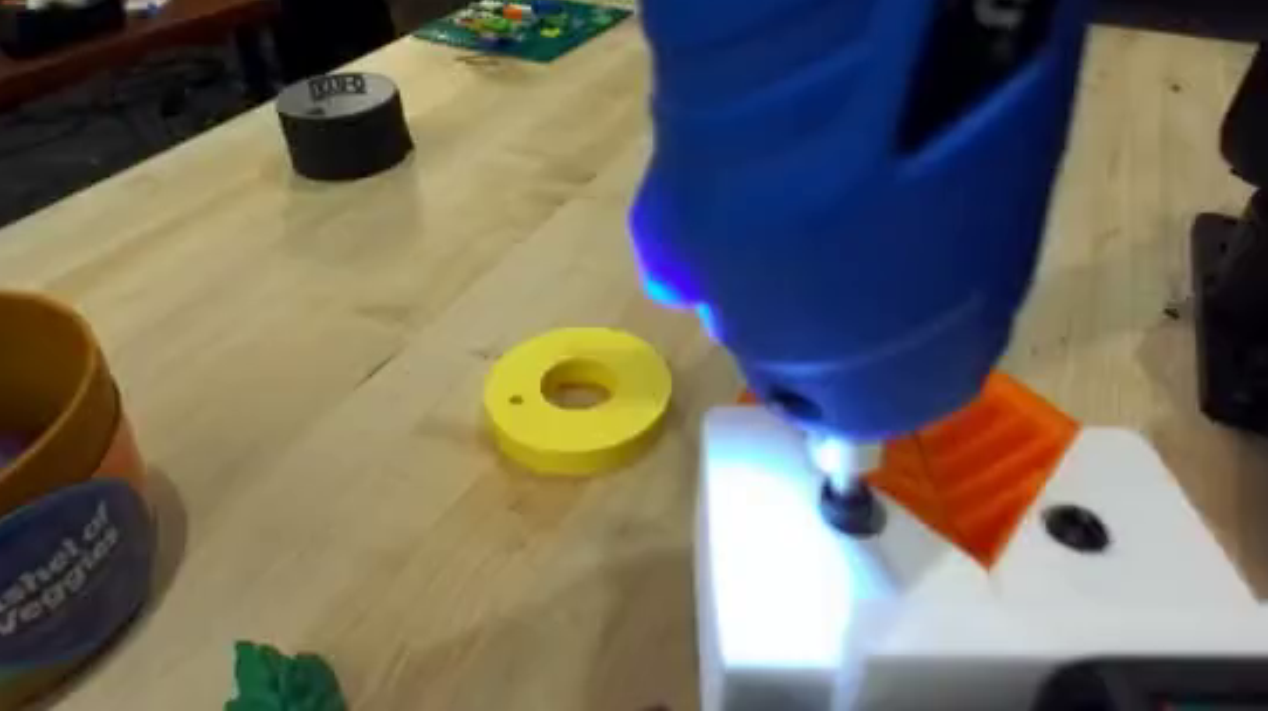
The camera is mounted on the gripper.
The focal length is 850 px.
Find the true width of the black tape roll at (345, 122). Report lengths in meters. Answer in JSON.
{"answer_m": 0.084}
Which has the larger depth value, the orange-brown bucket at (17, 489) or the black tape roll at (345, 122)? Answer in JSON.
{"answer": "black tape roll"}
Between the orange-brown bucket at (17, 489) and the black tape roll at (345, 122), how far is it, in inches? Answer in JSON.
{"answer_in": 15.1}
